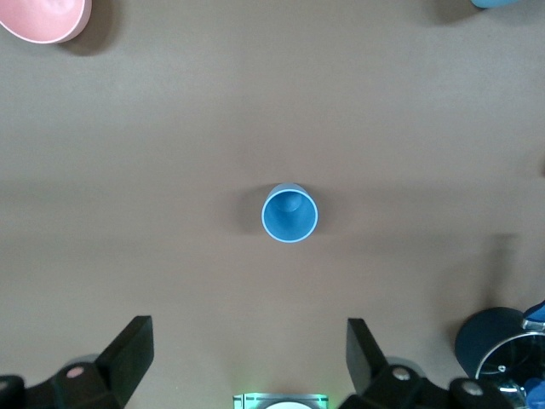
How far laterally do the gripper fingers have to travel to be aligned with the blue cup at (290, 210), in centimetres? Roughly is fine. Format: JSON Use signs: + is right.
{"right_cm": 4}
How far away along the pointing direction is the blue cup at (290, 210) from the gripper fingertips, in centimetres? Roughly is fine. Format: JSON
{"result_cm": 40}
